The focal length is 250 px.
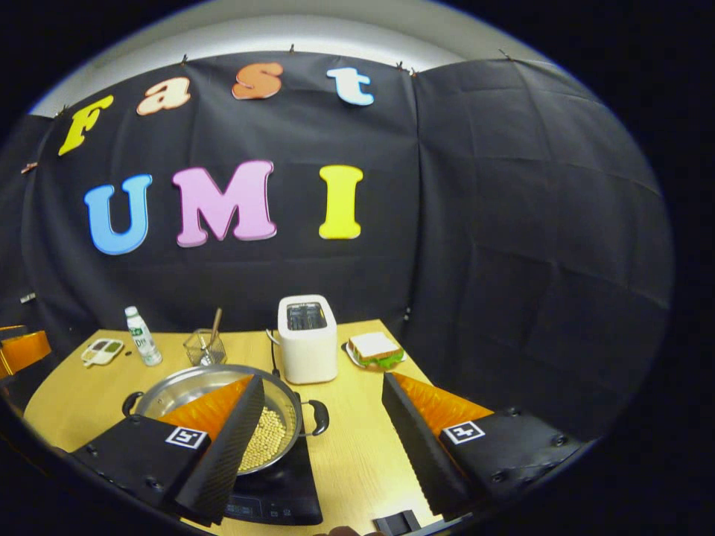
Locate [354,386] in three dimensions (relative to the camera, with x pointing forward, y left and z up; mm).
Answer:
(508, -2, -321)

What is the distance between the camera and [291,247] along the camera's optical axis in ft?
2.90

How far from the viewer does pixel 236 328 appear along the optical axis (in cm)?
86.1

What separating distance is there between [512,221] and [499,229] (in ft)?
0.23

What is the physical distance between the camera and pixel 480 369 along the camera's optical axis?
849mm

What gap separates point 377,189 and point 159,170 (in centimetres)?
89.7

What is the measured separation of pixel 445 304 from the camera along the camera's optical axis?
1.02m

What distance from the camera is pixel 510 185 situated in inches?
28.58

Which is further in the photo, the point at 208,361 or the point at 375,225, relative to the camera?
the point at 375,225

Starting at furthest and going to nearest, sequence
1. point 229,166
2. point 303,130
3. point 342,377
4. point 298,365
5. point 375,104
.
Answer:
point 375,104 → point 303,130 → point 229,166 → point 342,377 → point 298,365

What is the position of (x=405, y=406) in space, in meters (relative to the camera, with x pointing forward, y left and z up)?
(0.094, -0.026, -0.073)

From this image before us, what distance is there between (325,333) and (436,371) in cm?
84.2

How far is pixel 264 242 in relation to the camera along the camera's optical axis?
2.737 ft

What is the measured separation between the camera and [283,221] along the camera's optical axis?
2.781 feet

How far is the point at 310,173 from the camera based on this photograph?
2.781 ft

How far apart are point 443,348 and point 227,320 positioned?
97.0cm

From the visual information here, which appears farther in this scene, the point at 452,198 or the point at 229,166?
the point at 452,198

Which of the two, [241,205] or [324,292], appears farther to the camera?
[324,292]

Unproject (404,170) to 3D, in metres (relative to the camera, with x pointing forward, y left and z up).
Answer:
(1.017, -0.231, 0.513)

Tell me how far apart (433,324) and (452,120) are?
3.629 feet

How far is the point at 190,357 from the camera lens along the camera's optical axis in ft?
1.57

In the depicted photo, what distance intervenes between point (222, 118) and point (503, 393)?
1.68m

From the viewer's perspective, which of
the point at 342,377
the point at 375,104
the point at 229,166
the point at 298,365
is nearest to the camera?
the point at 298,365
